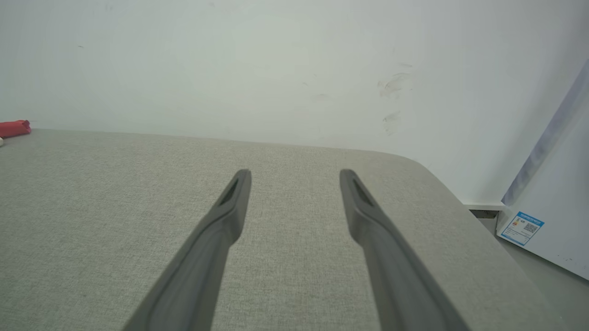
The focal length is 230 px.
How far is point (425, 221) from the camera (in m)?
0.302
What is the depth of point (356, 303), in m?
0.201
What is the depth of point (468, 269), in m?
0.244
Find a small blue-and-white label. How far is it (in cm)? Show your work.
Position in the image: (522, 229)
Edges: (510, 241), (532, 216)
Apparent size = √((532 − 510)² + (241 − 216)²) = 33 px
Real size ≈ 9.8 cm
Depth = focal length × real size ÷ apparent size = 230 × 9.8 ÷ 33 = 68.3 cm
